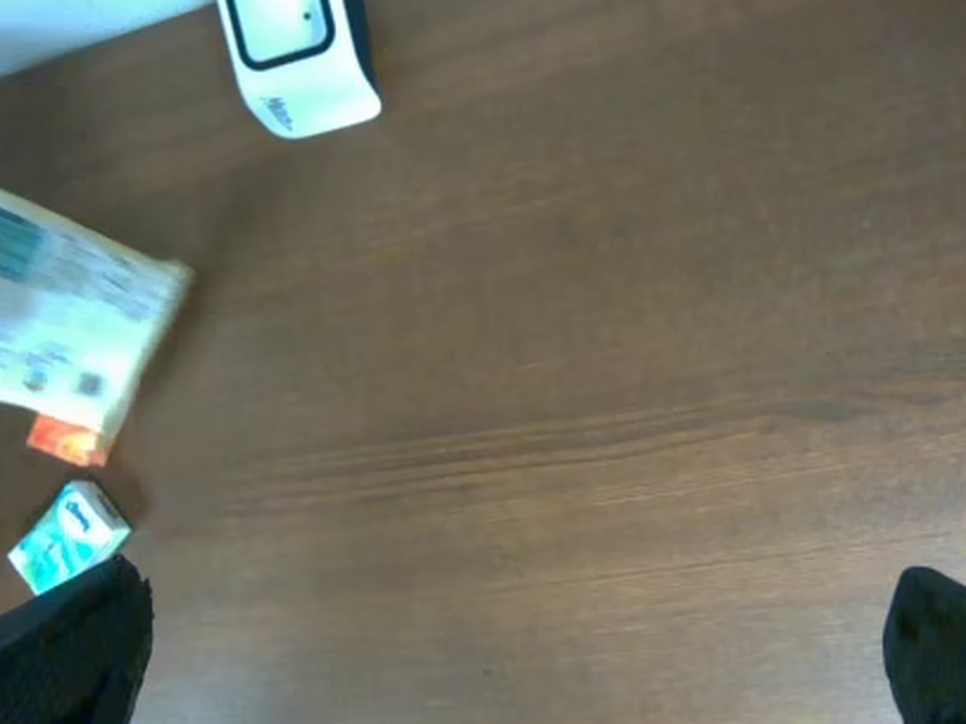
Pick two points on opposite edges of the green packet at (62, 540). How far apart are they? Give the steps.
Real span ≈ 7.9 cm
Edges: (22, 572), (110, 503)
Apparent span = √((110 - 22)² + (572 - 503)²) = 112 px
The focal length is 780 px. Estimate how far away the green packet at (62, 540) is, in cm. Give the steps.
Depth = focal length × real span / apparent span = 780 × 7.9 / 112 = 55.0 cm
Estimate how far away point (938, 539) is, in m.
0.440
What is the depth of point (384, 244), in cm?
55.8
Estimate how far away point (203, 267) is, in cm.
59.2
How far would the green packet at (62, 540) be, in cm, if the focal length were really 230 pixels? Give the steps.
Depth = focal length × real span / apparent span = 230 × 7.9 / 112 = 16.2 cm
